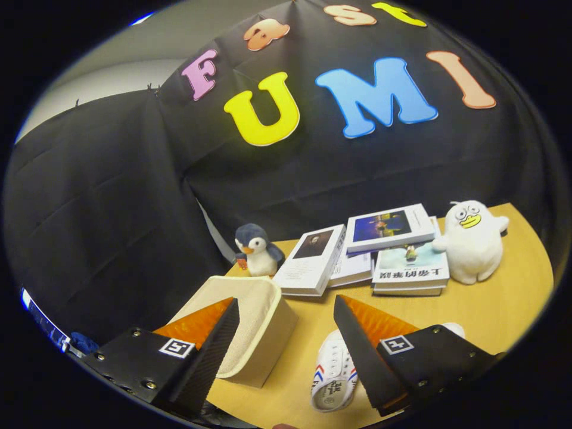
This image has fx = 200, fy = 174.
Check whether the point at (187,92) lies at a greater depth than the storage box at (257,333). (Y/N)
Y
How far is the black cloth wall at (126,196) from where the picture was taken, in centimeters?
78.3 centimeters
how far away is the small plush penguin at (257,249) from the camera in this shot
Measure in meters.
0.581 meters
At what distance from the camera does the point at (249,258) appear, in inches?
24.0 inches
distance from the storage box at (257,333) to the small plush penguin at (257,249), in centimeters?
32.9 centimeters
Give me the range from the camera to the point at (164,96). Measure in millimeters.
905 millimeters
